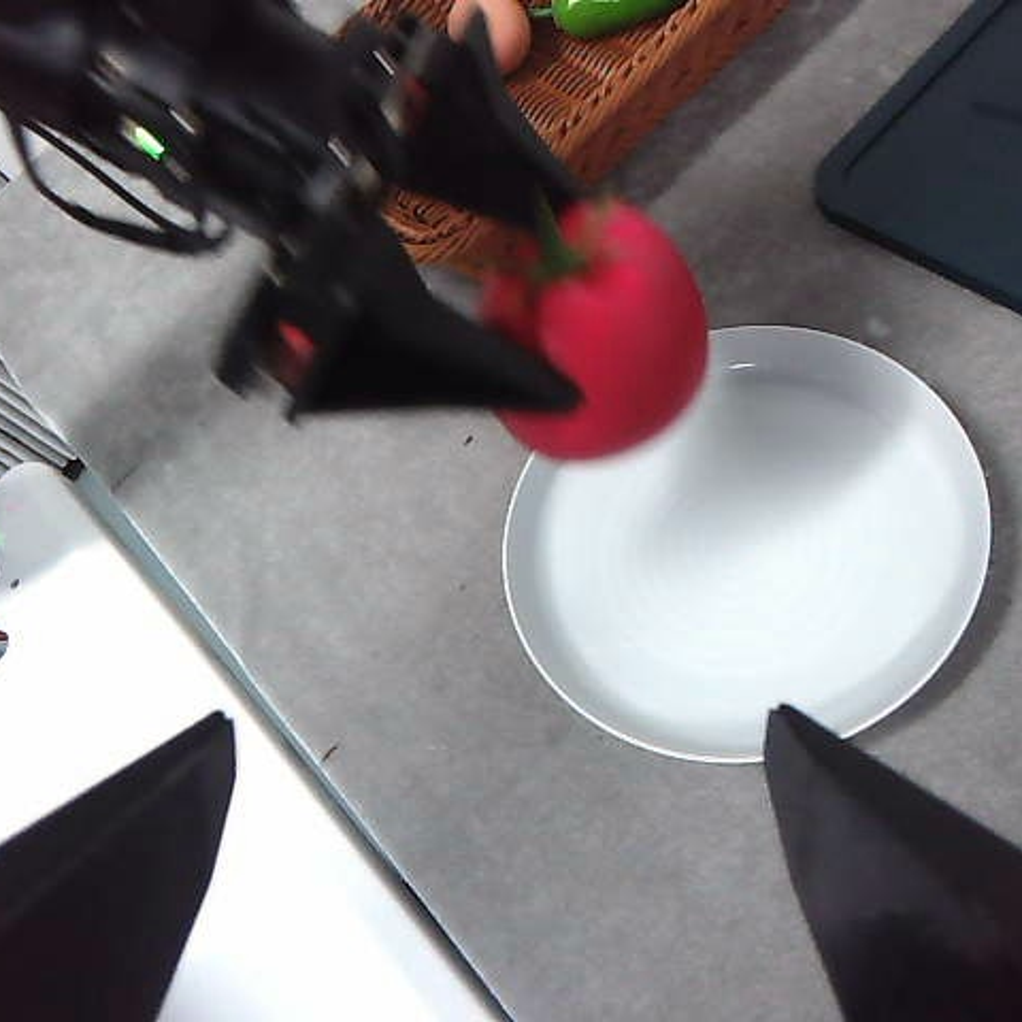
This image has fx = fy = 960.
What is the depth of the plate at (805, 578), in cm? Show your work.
Actual size: about 18.3 cm
Opposite edges: (555, 691), (957, 418)
Size in the image = sqrt((957 - 555)^2 + (691 - 418)^2) = 486 px
Distance = focal length * actual size / size in the image = 960 * 18.3 / 486 = 36.1 cm
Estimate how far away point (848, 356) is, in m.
0.389
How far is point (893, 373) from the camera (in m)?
0.377
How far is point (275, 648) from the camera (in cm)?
45.1
